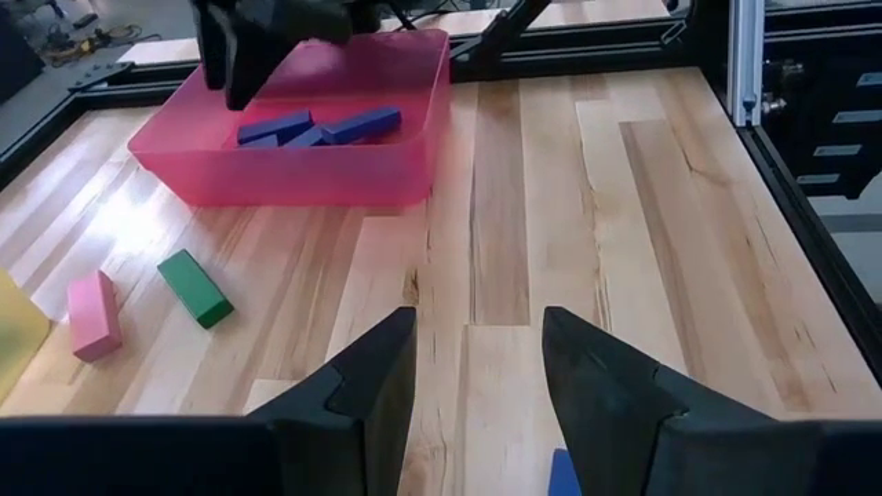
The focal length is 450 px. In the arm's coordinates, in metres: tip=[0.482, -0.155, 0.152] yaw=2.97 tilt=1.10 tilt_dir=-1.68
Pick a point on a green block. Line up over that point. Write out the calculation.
Green block: at (207, 303)
Spot straight below the gripper: below the image
Gap right in the image: about -0.199 m
Gap up in the image: about 0.128 m
Image right, in the arm's axes = (cos(yaw), sin(yaw)) = (cos(2.97), sin(2.97)) = (-0.985, 0.171)
Image up, in the arm's axes = (-sin(yaw), cos(yaw)) = (-0.171, -0.985)
Move = gap right * image right + gap up * image up = -0.199 * (-0.985, 0.171) + 0.128 * (-0.171, -0.985) = (0.174, -0.160) m
New position = tip + move = (0.482, -0.155) + (0.174, -0.160) = (0.656, -0.315) m
Distance to move = sqrt(0.174^2 + (-0.160)^2) = 0.236 m
Lined up before moving (within 0.02 m)? 0.236 >= 0.02, so no
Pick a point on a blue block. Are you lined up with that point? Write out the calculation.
Blue block: at (378, 121)
Spot straight below the gripper: below the image
Gap right in the image: about -0.094 m
Gap up in the image: about 0.338 m
Image right, in the arm's axes = (cos(yaw), sin(yaw)) = (cos(2.97), sin(2.97)) = (-0.985, 0.171)
Image up, in the arm's axes = (-sin(yaw), cos(yaw)) = (-0.171, -0.985)
Move = gap right * image right + gap up * image up = -0.094 * (-0.985, 0.171) + 0.338 * (-0.171, -0.985) = (0.035, -0.349) m
New position = tip + move = (0.482, -0.155) + (0.035, -0.349) = (0.517, -0.504) m
Distance to move = sqrt(0.035^2 + (-0.349)^2) = 0.351 m
Lined up (within 0.02 m)? 0.351 >= 0.02, so no
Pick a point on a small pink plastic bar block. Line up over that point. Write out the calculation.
Small pink plastic bar block: at (97, 332)
Spot straight below the gripper: below the image
Gap right in the image: about -0.275 m
Gap up in the image: about 0.110 m
Image right, in the arm's axes = (cos(yaw), sin(yaw)) = (cos(2.97), sin(2.97)) = (-0.985, 0.171)
Image up, in the arm's axes = (-sin(yaw), cos(yaw)) = (-0.171, -0.985)
Move = gap right * image right + gap up * image up = -0.275 * (-0.985, 0.171) + 0.110 * (-0.171, -0.985) = (0.252, -0.155) m
New position = tip + move = (0.482, -0.155) + (0.252, -0.155) = (0.734, -0.310) m
Distance to move = sqrt(0.252^2 + (-0.155)^2) = 0.296 m
Lined up before moving (within 0.02 m)? 0.296 >= 0.02, so no
